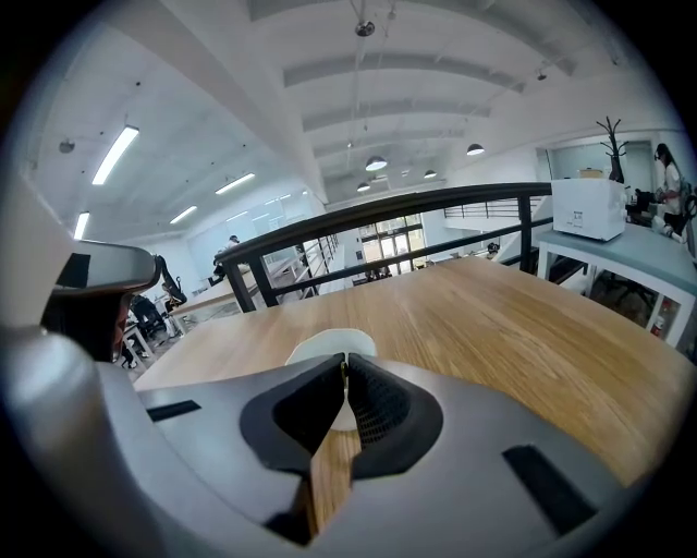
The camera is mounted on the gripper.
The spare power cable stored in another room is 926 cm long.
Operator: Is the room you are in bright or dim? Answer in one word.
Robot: Bright
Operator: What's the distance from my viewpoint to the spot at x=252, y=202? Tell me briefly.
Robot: Roughly 424 cm from the viewpoint.
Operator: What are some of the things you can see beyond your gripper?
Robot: Table, railing, white box, coat rack, lamps
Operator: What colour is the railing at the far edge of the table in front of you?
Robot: Black
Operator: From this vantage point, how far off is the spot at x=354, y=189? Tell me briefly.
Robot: 602 cm or so.
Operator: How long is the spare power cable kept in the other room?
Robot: The spare power cable is 926 cm long.
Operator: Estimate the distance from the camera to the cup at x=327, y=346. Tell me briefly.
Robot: 19 cm from the camera.
